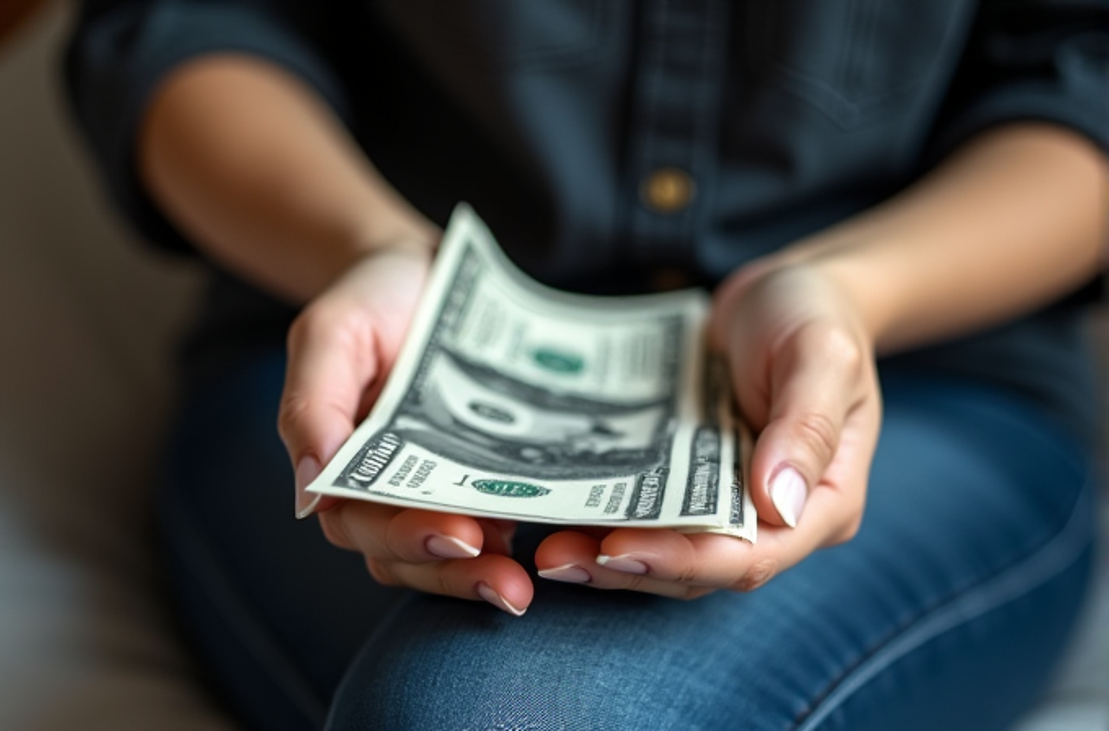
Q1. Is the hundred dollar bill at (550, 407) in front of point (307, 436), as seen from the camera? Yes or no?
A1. No

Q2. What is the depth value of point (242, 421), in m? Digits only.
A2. 0.691

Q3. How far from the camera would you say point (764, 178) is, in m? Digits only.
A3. 0.705

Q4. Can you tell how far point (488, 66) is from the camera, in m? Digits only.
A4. 0.691

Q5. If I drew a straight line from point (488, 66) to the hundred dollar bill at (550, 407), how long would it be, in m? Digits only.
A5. 0.155

